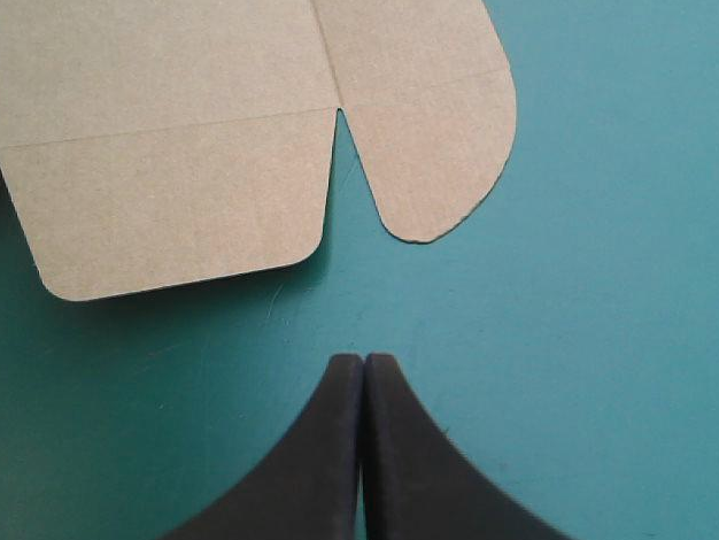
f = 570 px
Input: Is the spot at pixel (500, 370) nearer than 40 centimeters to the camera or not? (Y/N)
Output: Y
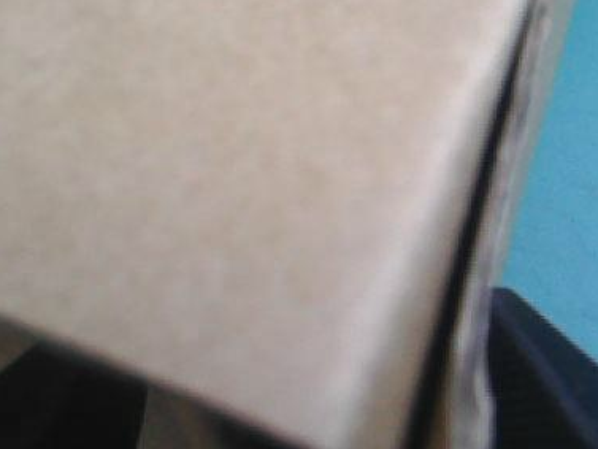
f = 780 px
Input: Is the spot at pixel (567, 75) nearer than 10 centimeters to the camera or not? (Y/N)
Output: N
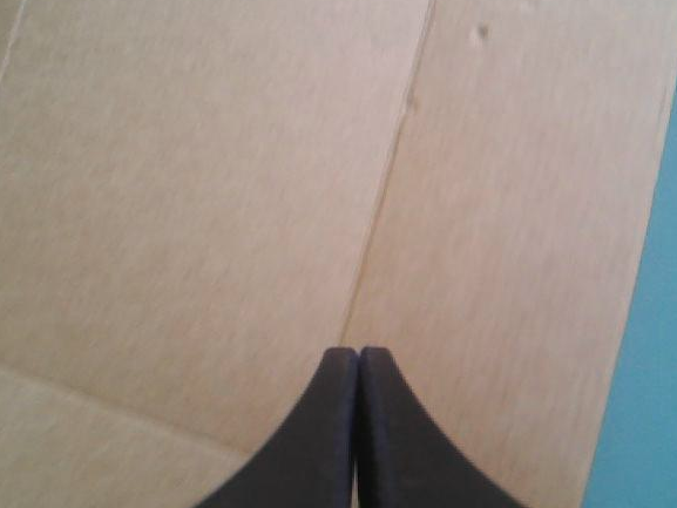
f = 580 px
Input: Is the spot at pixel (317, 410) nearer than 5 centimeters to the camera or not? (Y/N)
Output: N
